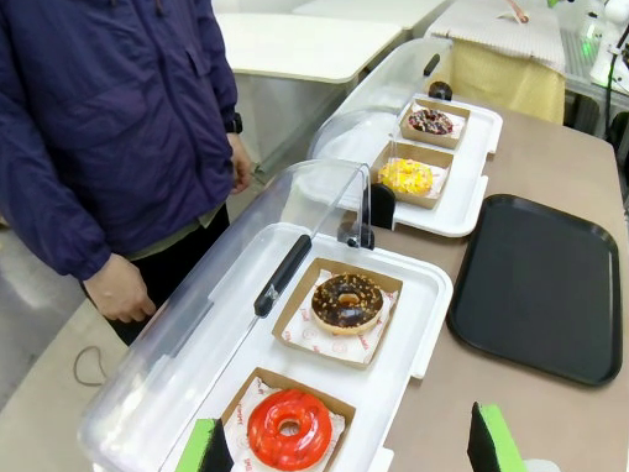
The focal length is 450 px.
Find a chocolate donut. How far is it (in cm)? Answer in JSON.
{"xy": [347, 302], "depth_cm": 58.3}
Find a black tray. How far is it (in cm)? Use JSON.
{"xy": [538, 293], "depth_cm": 61.2}
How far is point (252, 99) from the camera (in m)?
2.040
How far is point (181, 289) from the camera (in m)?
0.565
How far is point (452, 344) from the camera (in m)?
0.565
